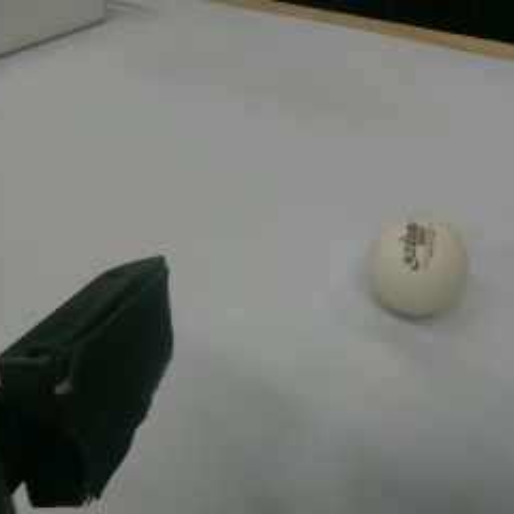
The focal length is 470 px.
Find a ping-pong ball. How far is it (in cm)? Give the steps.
Position in the image: (416, 253)
Endpoints: (369, 264), (467, 264)
Size in the image = 467 - 369 = 98 px
Physical size ~ 3.8 cm
Depth = focal length * physical size / size in the image = 470 * 3.8 / 98 = 18.2 cm
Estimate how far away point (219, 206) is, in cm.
25.3
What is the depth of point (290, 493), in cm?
14.7
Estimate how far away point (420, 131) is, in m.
0.311
